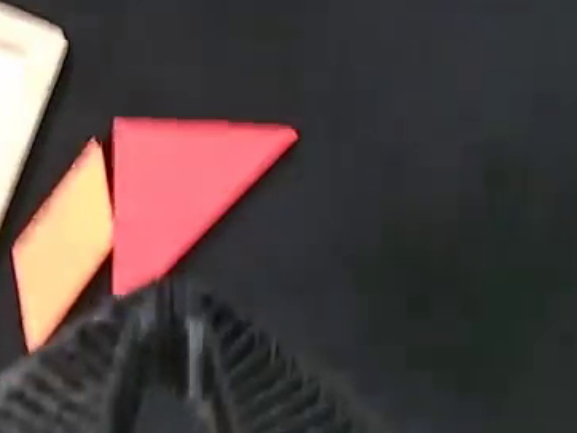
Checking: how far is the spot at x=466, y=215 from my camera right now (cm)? 29.1 cm
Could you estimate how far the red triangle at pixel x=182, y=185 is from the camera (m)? 0.260 m
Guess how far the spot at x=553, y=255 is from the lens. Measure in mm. 302 mm
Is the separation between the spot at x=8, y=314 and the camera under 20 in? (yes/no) yes
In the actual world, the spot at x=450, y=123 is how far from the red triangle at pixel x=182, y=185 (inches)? 4.3 in
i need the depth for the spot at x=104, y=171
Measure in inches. 9.9 in
